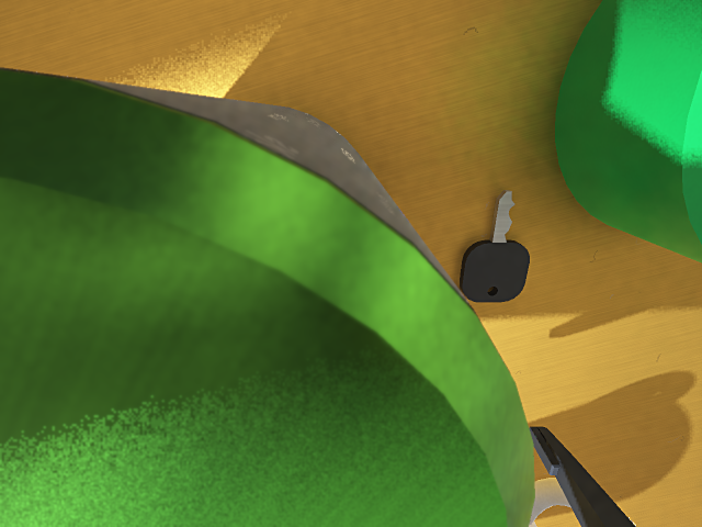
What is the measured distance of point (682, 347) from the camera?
6.33 inches

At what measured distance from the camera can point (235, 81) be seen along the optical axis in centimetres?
11.1

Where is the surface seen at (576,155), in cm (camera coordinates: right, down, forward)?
(7.1, -3.4, 11.5)

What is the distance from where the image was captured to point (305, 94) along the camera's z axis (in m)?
0.114

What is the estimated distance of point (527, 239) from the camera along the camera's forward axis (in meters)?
0.137

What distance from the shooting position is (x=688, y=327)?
0.515 ft

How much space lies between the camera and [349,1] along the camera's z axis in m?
0.105

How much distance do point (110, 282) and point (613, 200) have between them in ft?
0.426

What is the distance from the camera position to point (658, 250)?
142 millimetres

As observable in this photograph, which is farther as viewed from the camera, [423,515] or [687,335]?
[687,335]

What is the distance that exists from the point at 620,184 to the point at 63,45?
0.538ft

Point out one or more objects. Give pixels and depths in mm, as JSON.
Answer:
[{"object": "key", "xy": [495, 260], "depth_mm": 135}, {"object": "can", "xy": [230, 327], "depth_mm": 18}]

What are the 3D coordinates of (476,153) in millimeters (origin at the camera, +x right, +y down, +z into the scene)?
(43, -38, 123)

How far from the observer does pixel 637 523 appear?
0.684 ft

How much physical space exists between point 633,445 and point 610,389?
4.3 centimetres

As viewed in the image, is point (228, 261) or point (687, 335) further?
point (687, 335)

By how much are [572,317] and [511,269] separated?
0.040 m

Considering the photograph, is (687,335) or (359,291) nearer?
(359,291)
